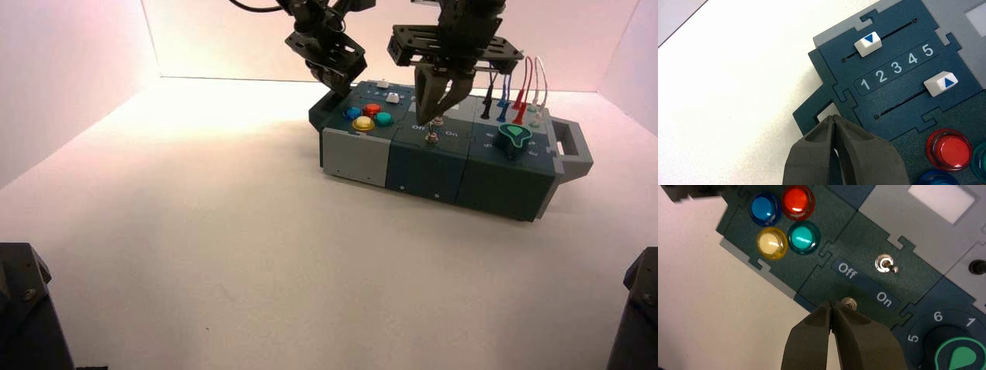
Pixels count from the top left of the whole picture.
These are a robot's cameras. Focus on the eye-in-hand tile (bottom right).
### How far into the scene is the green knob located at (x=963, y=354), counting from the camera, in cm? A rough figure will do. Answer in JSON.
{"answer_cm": 14}

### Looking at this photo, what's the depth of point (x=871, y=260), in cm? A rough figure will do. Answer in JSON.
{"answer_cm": 16}

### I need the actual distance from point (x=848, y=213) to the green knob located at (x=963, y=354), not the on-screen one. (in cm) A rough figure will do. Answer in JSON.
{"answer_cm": 16}

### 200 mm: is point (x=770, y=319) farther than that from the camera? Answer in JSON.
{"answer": true}

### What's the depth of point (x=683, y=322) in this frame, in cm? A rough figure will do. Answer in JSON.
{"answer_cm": 31}

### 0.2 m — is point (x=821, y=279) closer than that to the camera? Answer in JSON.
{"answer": true}

